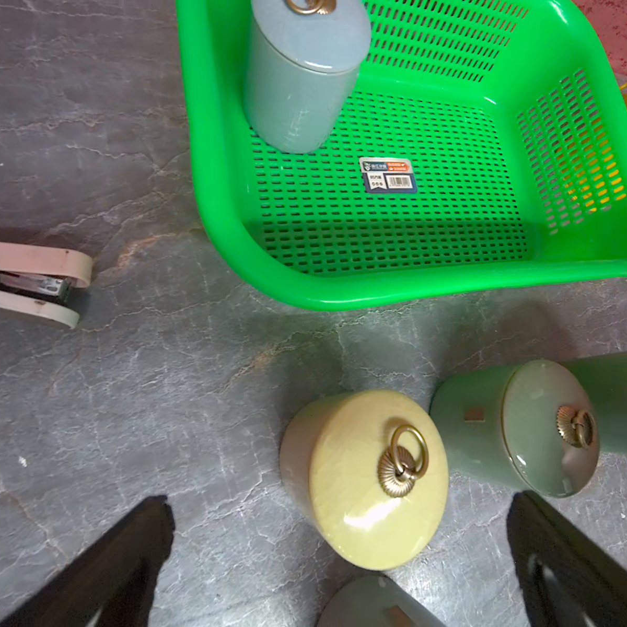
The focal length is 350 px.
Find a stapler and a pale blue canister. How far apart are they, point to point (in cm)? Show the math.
Stapler: at (18, 279), depth ≈ 19.8 cm
Pale blue canister: at (310, 37), depth ≈ 21.7 cm
Gap across the image ≈ 21.6 cm
Depth gap = 21.7 - 19.8 = 1.9 cm
Distance = √(gap across the image² + depth gap²) = √(21.6² + 1.9²) = 21.7 cm
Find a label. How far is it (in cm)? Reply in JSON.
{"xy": [387, 173], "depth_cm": 32.9}
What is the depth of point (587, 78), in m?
0.335
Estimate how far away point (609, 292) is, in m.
0.411
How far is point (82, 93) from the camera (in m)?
0.255
